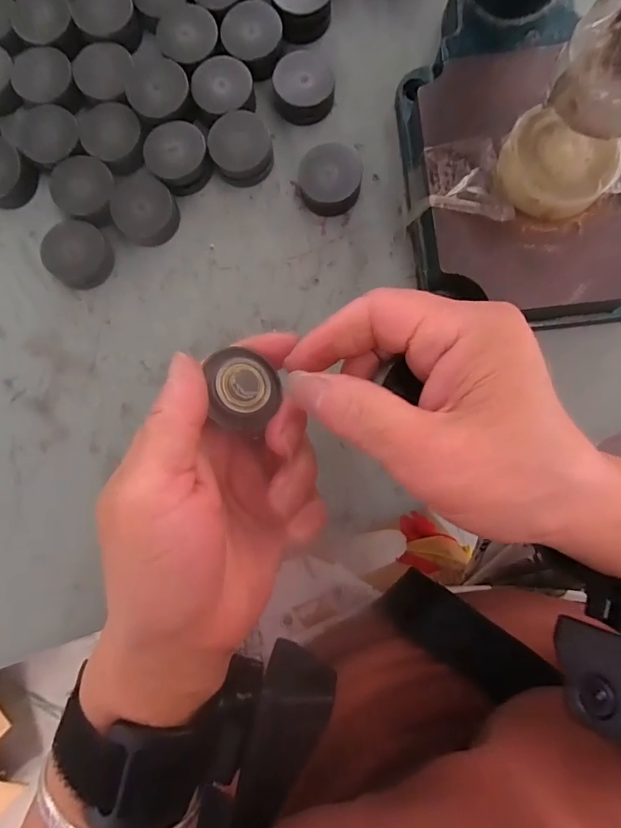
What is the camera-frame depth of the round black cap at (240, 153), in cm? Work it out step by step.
Opposite edges: (240, 110), (240, 186)
Physical size across the view ≈ 4.1 cm
Size in the image = 186 − 110 = 76 px
Focal length ≈ 450 px
Depth = focal length × physical size ÷ size in the image = 450 × 4.1 ÷ 76 = 24.3 cm
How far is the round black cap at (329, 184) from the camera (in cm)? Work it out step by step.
Opposite edges: (330, 142), (330, 217)
Physical size across the view ≈ 4.0 cm
Size in the image = 217 − 142 = 75 px
Depth = focal length × physical size ÷ size in the image = 450 × 4.0 ÷ 75 = 24.0 cm
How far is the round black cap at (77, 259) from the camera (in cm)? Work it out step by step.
Opposite edges: (39, 254), (114, 254)
Physical size across the view ≈ 4.0 cm
Size in the image = 114 − 39 = 75 px
Depth = focal length × physical size ÷ size in the image = 450 × 4.0 ÷ 75 = 24.0 cm
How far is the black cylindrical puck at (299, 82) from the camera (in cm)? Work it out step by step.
Opposite edges: (304, 48), (304, 126)
Physical size across the view ≈ 4.2 cm
Size in the image = 126 − 48 = 78 px
Depth = focal length × physical size ÷ size in the image = 450 × 4.2 ÷ 78 = 24.2 cm
